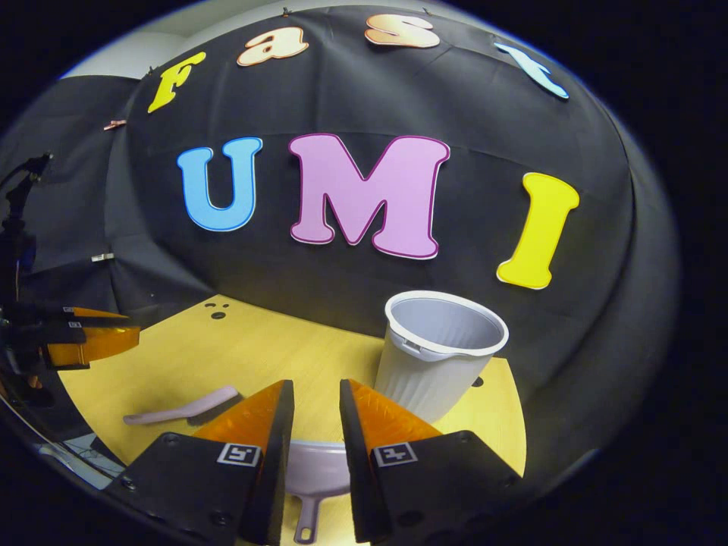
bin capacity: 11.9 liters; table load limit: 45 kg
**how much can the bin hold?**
11.9 liters

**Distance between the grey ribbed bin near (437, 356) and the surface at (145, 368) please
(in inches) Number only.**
24.5

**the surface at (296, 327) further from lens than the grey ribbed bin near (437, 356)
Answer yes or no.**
Yes

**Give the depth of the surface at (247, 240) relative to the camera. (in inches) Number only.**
24.3

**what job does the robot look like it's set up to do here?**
it looks set up to sweep or tidy the table using the brush and dustpan.

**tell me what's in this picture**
a fisheye view past a gripper's black and orange fingers shows a wooden-looking table with cleaning tools and a pale bin, in front of a black cloth with colorful letters on it.

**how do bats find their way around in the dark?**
most bats use echolocation, making high-pitched sounds and listening for the echoes.

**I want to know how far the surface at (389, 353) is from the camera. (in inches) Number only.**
14.2

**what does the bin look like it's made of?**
plastic

